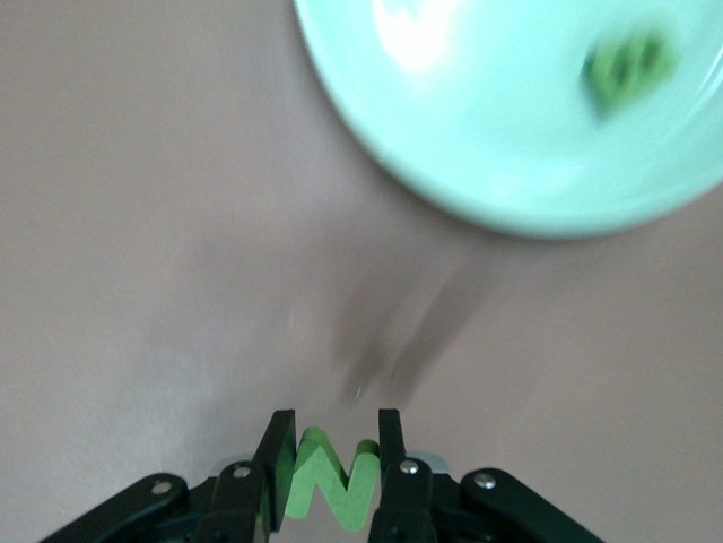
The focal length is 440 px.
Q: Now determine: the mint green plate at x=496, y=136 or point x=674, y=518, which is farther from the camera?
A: point x=674, y=518
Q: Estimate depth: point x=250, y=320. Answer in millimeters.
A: 193
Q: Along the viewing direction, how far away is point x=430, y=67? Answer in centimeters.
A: 17.0
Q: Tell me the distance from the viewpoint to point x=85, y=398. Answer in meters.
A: 0.198
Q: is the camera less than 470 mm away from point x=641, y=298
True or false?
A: True
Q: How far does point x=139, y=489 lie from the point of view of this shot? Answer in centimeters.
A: 10.7
